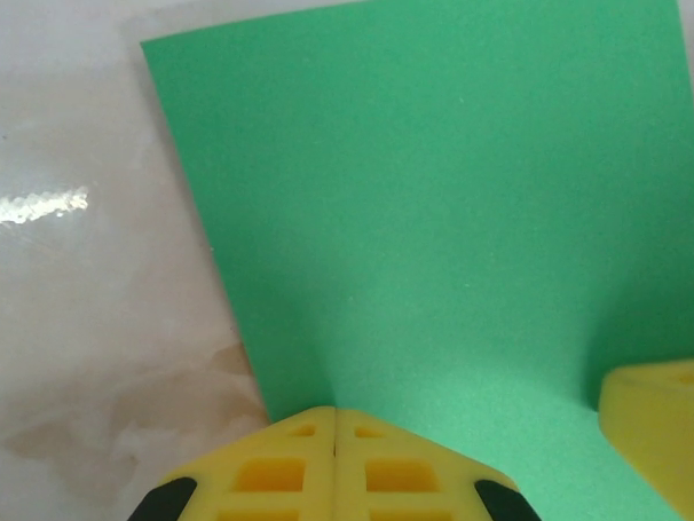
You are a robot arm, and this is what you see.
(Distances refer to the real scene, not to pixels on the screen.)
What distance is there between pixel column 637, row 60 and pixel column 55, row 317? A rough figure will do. ~114 millimeters
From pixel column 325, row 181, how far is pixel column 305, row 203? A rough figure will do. 5 millimeters
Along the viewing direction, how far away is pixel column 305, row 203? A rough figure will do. Maybe 78 millimeters.
